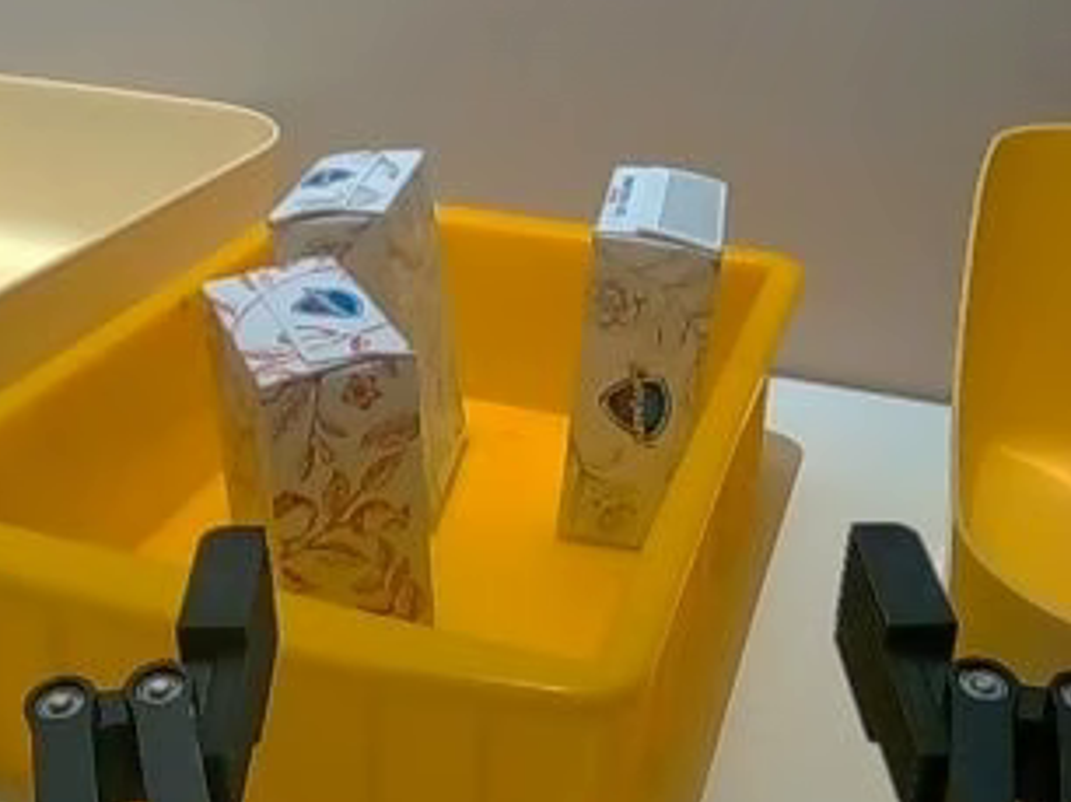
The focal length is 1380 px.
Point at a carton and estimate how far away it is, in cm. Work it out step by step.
Position in the image: (659, 232)
Edges: (621, 545), (667, 170)
Size in pixels = √((667 − 621)² + (545 − 170)²) = 378 px
True size ≈ 11.1 cm
Depth = focal length × true size ÷ size in pixels = 1380 × 11.1 ÷ 378 = 40.5 cm
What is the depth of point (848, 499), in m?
0.452
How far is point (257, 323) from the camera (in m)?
0.311
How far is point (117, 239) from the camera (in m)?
0.436
